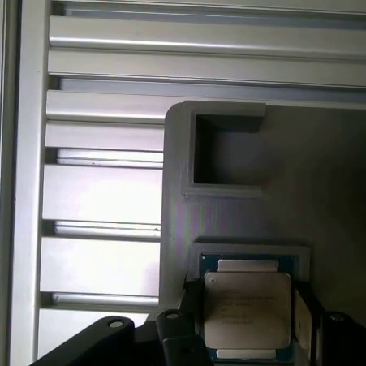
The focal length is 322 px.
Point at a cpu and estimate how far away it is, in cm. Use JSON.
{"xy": [247, 317], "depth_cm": 15.5}
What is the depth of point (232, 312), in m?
0.15
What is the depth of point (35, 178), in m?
0.17
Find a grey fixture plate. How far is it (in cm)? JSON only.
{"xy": [327, 183], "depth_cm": 16.6}
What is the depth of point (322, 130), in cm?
16.6
